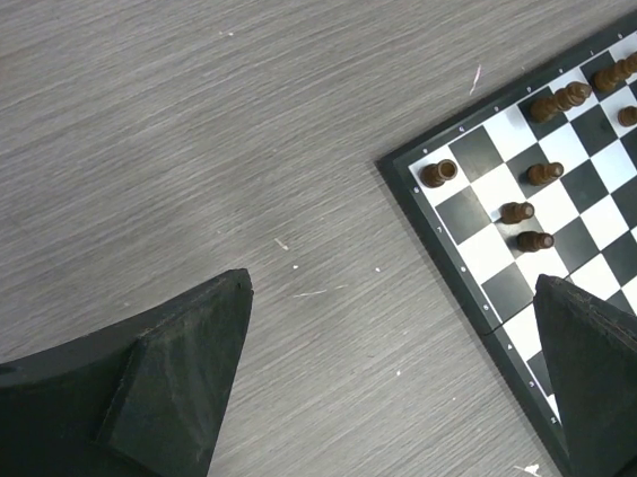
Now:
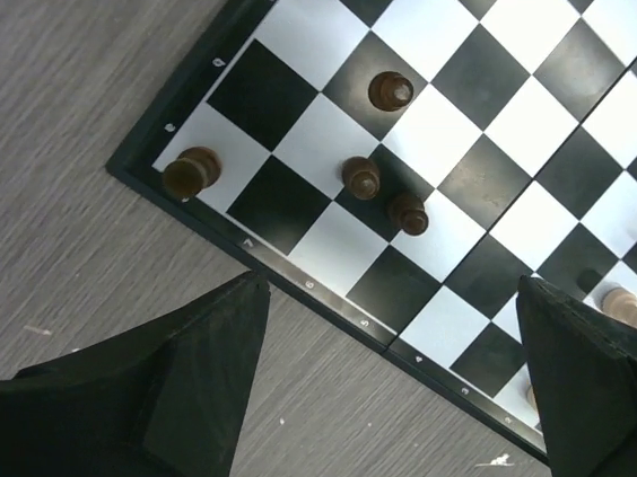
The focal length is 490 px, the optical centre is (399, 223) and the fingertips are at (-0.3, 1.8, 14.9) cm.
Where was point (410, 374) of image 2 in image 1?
[495, 363]
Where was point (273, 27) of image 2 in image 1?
[492, 123]
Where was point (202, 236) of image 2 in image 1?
[408, 219]
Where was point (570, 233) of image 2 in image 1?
[615, 294]
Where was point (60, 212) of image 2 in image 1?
[332, 177]
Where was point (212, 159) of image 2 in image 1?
[444, 173]
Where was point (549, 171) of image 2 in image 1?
[609, 250]
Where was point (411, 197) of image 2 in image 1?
[537, 235]
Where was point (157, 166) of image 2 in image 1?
[411, 167]
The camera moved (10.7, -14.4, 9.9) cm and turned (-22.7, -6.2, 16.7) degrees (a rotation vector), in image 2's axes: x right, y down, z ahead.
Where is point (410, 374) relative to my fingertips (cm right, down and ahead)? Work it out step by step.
Same point in image 1: (495, 363)
Lens distortion: small
Corrected for the turn = (495, 363) rotated by (22.7, 6.2, -16.7) degrees = (557, 127)
Disparity in y = 127 - 374 = -247 px
Pixels from centre = 127 - 223 = -96 px
Depth = (focal length * move down - pixels from centre * move ahead) / disparity = (490 * (-14.4) - (-96) * 9.9) / (-247) = (-7056 - (-950.4)) / (-247) = -6105.6 / (-247) = 24.7 cm
Right of the camera = (x - centre x) * depth / focal length = (410 - 399) * 24.7 / 490 = 0.6 cm
Down from the camera = (y - centre y) * depth / focal length = (374 - 223) * 24.7 / 490 = 7.6 cm
Offset = (right, down, depth) - fingertips = (0.6, 7.6, 24.7) - (-0.3, 1.8, 14.9) = (0.9, 5.8, 9.8) cm
Between the fingers? no
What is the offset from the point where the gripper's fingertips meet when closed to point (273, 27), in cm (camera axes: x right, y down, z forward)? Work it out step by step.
Same point in image 1: (492, 123)
Lens distortion: small
Corrected for the turn = (492, 123) rotated by (22.7, 6.2, -16.7) degrees = (500, -153)
Disparity in x = 500 - 273 = 227 px
Pixels from centre = 500 - 399 = 101 px
Depth = (focal length * move right - pixels from centre * move ahead) / disparity = (490 * 10.7 - 101 * 9.9) / 227 = (5243 - 999.9) / 227 = 4243.1 / 227 = 18.7 cm
Right of the camera = (x - centre x) * depth / focal length = (273 - 399) * 18.7 / 490 = -4.8 cm
Down from the camera = (y - centre y) * depth / focal length = (27 - 223) * 18.7 / 490 = -7.5 cm
Offset = (right, down, depth) - fingertips = (-4.8, -7.5, 18.7) - (-0.3, 1.8, 14.9) = (-4.5, -9.3, 3.8) cm
Between the fingers? no
